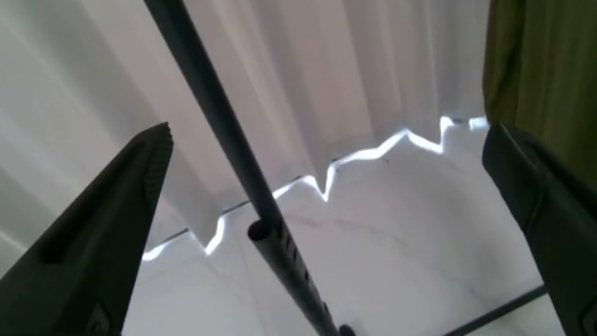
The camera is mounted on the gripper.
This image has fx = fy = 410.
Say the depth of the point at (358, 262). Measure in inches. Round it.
47 in.
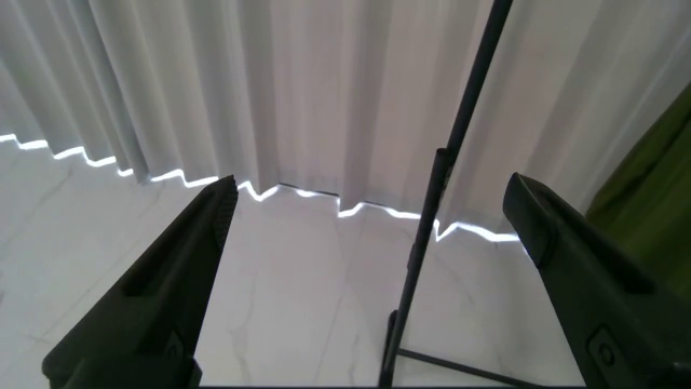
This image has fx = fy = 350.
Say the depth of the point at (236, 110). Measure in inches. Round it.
57 in.
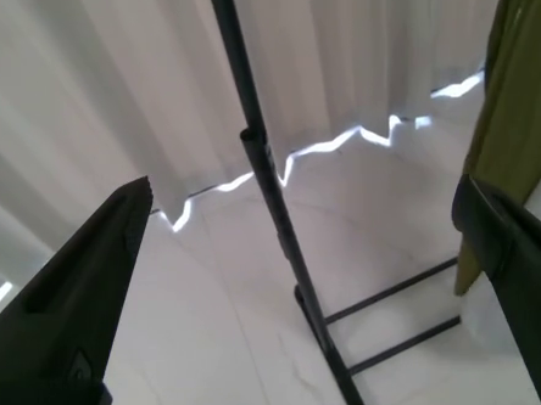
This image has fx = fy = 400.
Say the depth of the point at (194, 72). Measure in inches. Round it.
46 in.
